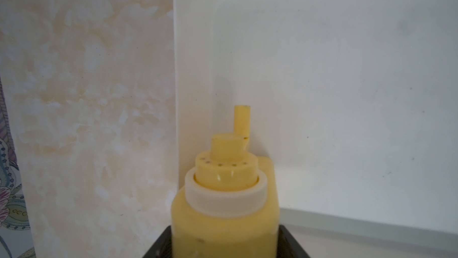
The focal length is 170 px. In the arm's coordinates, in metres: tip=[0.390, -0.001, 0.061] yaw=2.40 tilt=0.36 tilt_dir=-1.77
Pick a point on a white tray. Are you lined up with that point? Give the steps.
White tray: at (349, 69)
Going straight down, the gripper lands at: (238, 194)
Offset right in the image ≈ 0.073 m
Offset up in the image ≈ 0.090 m
Image right, in the arm's axes = (cos(yaw), sin(yaw)) = (cos(2.40), sin(2.40)) = (-0.737, 0.675)
Image up, in the arm's axes = (-sin(yaw), cos(yaw)) = (-0.675, -0.737)
Move = offset right × image right + offset up × image up = 0.073 × (-0.737, 0.675) + 0.090 × (-0.675, -0.737) = (-0.115, -0.017) m
New position = tip + move = (0.390, -0.001) + (-0.115, -0.017) = (0.275, -0.018) m
Length of the move = √((-0.115)² + (-0.017)²) = 0.116 m
Lined up (within 0.02 m)? 0.116 ≥ 0.02, so no
